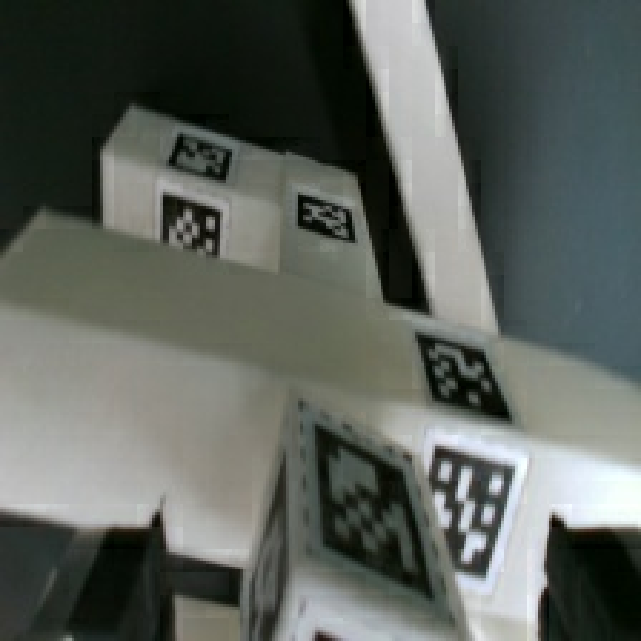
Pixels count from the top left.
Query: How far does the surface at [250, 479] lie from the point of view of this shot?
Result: Roughly 3.8 inches.
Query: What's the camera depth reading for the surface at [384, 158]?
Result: Roughly 7.3 inches.
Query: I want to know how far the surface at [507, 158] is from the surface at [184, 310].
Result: Roughly 5.7 inches.
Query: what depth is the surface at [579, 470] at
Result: Roughly 4.1 inches.
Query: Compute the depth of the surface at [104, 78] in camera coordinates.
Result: Roughly 6.9 inches.
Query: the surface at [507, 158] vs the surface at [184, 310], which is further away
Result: The surface at [507, 158].
